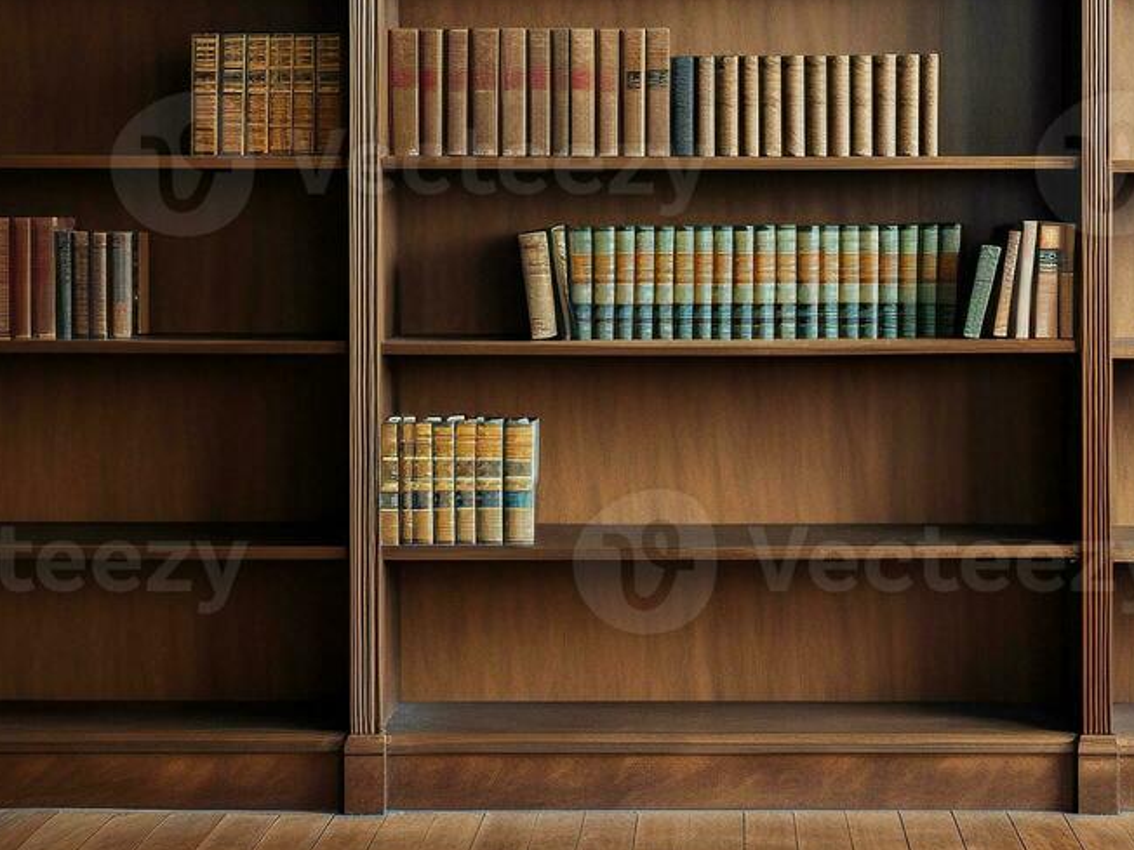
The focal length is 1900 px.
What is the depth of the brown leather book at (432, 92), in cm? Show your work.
Edges: (431, 28), (431, 156)
True size ~ 24.9 cm
Apparent size = 156 - 28 = 128 px
Distance = focal length * true size / apparent size = 1900 * 24.9 / 128 = 369.6 cm
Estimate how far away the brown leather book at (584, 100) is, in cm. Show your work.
Edges: (583, 28), (583, 156)
True size ~ 24.9 cm
Apparent size = 156 - 28 = 128 px
Distance = focal length * true size / apparent size = 1900 * 24.9 / 128 = 369.6 cm
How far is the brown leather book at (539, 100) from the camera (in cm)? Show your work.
Edges: (540, 28), (539, 156)
True size ~ 24.9 cm
Apparent size = sqrt((540 - 539)**2 + (156 - 28)**2) = 128 px
Distance = focal length * true size / apparent size = 1900 * 24.9 / 128 = 369.6 cm
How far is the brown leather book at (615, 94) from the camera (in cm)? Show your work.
Edges: (620, 29), (620, 156)
True size ~ 24.9 cm
Apparent size = 156 - 29 = 127 px
Distance = focal length * true size / apparent size = 1900 * 24.9 / 127 = 372.5 cm
